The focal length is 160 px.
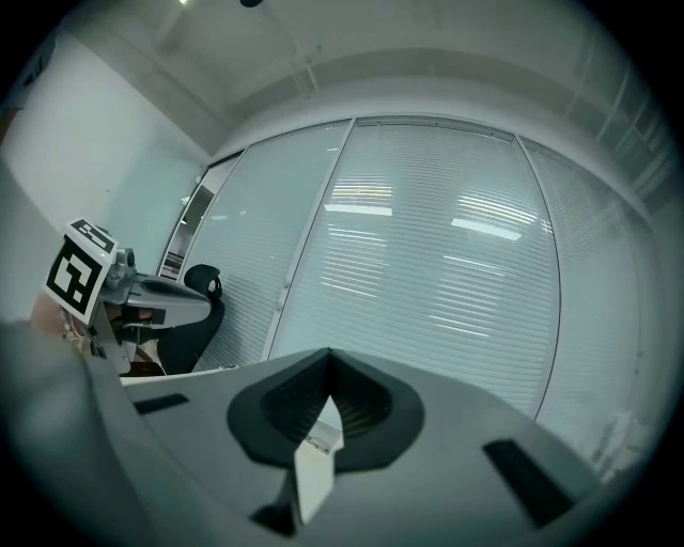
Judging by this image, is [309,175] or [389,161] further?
[309,175]

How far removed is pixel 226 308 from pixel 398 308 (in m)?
0.82

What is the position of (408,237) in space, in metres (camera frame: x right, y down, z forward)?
(0.252, -0.130, 0.570)

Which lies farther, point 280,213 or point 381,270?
point 280,213

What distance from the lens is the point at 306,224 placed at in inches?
27.63

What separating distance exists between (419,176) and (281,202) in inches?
27.73

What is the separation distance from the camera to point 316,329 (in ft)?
1.88

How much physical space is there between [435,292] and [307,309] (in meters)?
0.46

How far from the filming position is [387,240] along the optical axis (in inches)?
23.21

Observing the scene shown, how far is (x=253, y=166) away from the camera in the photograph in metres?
1.04

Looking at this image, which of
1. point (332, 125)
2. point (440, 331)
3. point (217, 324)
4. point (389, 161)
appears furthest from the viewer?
point (332, 125)

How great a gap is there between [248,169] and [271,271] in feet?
3.25

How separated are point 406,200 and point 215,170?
216.5 cm

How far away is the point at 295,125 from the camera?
104.4 centimetres

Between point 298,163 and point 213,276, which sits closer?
point 213,276

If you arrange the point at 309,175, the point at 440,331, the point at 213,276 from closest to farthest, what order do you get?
the point at 440,331 < the point at 213,276 < the point at 309,175

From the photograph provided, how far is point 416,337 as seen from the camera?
0.47m

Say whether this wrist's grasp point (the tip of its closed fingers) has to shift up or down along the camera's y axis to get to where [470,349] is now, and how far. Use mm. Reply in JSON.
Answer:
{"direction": "down", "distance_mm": 197}

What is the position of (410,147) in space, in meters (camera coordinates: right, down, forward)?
(0.367, -0.657, 0.689)

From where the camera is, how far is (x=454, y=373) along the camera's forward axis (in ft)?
1.32

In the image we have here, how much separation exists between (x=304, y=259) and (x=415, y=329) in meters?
0.50

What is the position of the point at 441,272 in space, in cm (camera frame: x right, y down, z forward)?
(34.6, 0.2, 50.3)

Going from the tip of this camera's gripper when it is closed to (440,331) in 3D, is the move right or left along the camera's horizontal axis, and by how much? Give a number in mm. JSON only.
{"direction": "right", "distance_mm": 328}

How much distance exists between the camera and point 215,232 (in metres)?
0.94

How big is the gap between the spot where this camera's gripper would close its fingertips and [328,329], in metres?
0.48

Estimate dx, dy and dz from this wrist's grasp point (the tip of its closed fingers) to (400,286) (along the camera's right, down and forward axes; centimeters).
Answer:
(20.9, -0.3, 42.6)

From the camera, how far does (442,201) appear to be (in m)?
0.57
